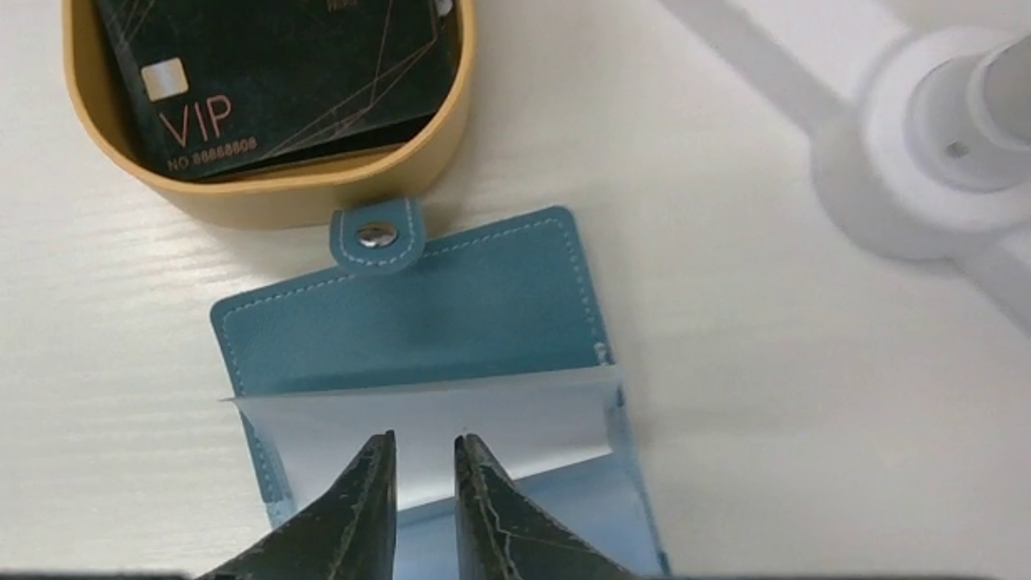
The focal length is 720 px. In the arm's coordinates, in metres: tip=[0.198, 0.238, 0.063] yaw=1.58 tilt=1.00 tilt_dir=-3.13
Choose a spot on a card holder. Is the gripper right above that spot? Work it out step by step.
Card holder: pixel (436, 341)
Where the gripper would land: (427, 446)
Offset right in the image ≈ 0.002 m
Offset up in the image ≈ 0.028 m
Image right, in the arm's axes = (cos(yaw), sin(yaw)) = (cos(1.58), sin(1.58)) = (-0.009, 1.000)
Image up, in the arm's axes = (-sin(yaw), cos(yaw)) = (-1.000, -0.009)
Move = offset right × image right + offset up × image up = 0.002 × (-0.009, 1.000) + 0.028 × (-1.000, -0.009) = (-0.028, 0.002) m
New position = tip + move = (0.198, 0.238) + (-0.028, 0.002) = (0.170, 0.240) m
Distance to move = √((-0.028)² + 0.002²) = 0.028 m
Lined up (within 0.02 m)? 0.028 ≥ 0.02, so no
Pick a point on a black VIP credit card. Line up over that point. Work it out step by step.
Black VIP credit card: pixel (284, 57)
Where the gripper would land: (427, 446)
Offset right in the image ≈ -0.038 m
Offset up in the image ≈ 0.102 m
Image right, in the arm's axes = (cos(yaw), sin(yaw)) = (cos(1.58), sin(1.58)) = (-0.009, 1.000)
Image up, in the arm's axes = (-sin(yaw), cos(yaw)) = (-1.000, -0.009)
Move = offset right × image right + offset up × image up = -0.038 × (-0.009, 1.000) + 0.102 × (-1.000, -0.009) = (-0.102, -0.039) m
New position = tip + move = (0.198, 0.238) + (-0.102, -0.039) = (0.096, 0.199) m
Distance to move = √((-0.102)² + (-0.039)²) = 0.109 m
Lined up to begin with (within 0.02 m)? 0.109 ≥ 0.02, so no
